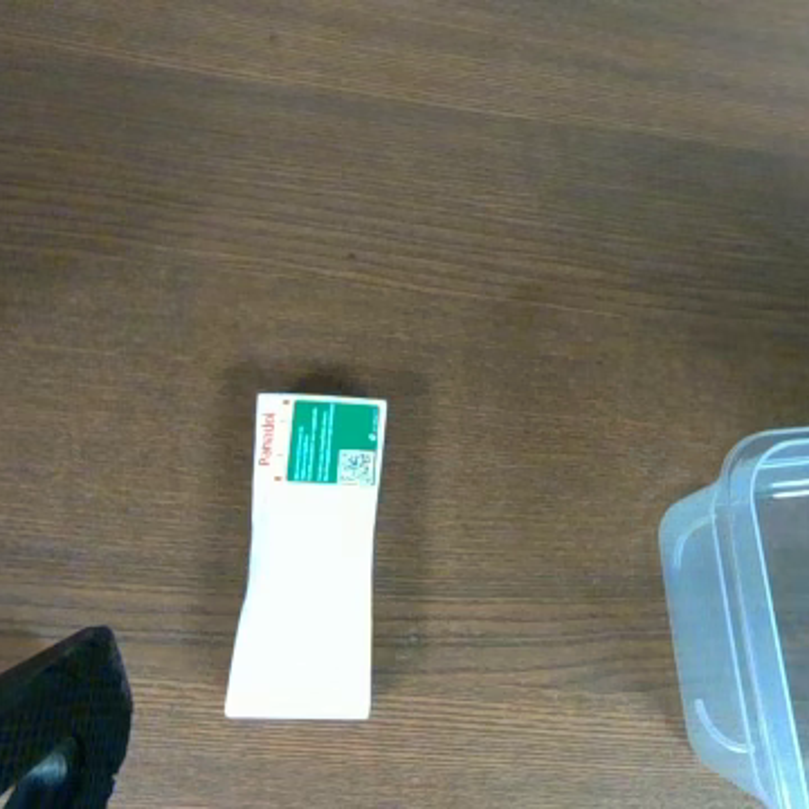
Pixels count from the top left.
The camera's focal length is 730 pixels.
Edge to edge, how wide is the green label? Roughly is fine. Best guess: 0.03 m.
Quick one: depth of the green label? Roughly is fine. Approximately 0.29 m.
